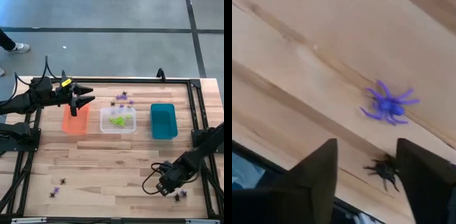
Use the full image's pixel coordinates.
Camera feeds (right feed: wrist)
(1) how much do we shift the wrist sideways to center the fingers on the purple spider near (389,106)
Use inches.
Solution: 0.5 in to the right
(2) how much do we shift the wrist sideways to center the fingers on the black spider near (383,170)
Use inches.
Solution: 0.6 in to the right
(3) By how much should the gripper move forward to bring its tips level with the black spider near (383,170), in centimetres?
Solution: approx. 4.1 cm
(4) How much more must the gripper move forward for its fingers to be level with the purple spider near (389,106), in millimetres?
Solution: approx. 21 mm
